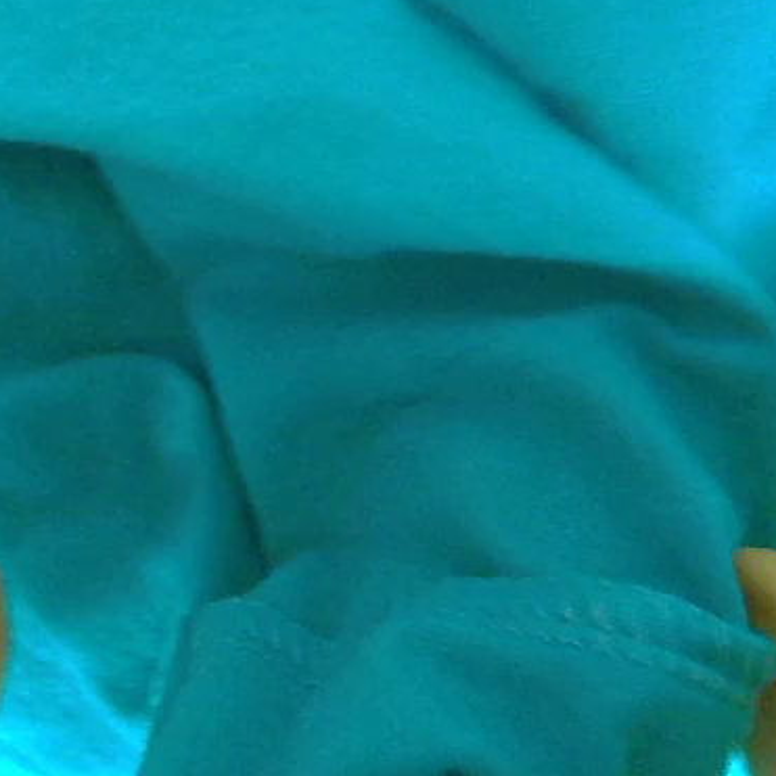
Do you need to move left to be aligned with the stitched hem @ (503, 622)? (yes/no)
No

